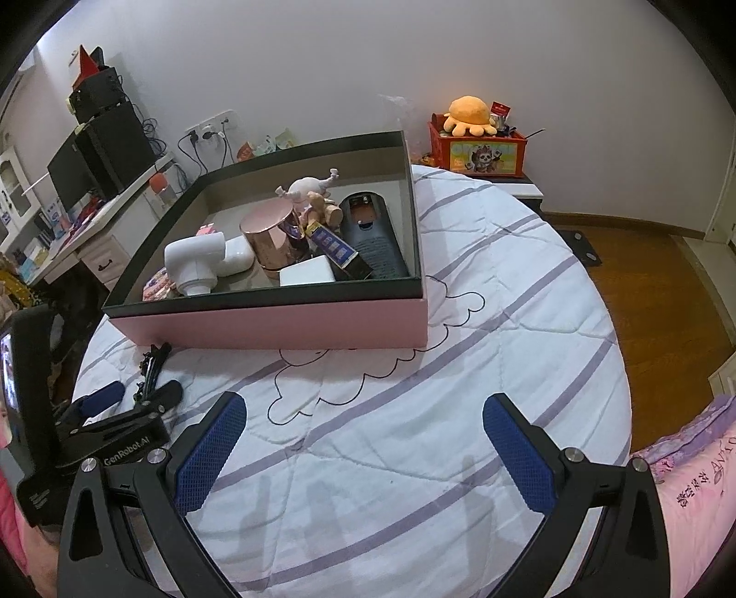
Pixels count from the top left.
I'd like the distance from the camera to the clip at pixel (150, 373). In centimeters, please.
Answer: About 19.0 centimeters.
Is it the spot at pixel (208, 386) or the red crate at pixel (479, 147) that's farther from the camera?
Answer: That would be the red crate at pixel (479, 147).
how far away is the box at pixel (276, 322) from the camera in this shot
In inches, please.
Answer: 6.6 inches.
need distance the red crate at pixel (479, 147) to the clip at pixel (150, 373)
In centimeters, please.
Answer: Estimated: 103.4 centimeters.
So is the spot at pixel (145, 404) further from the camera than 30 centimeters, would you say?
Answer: no
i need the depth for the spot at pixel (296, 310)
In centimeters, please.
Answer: Approximately 15.6 centimeters.
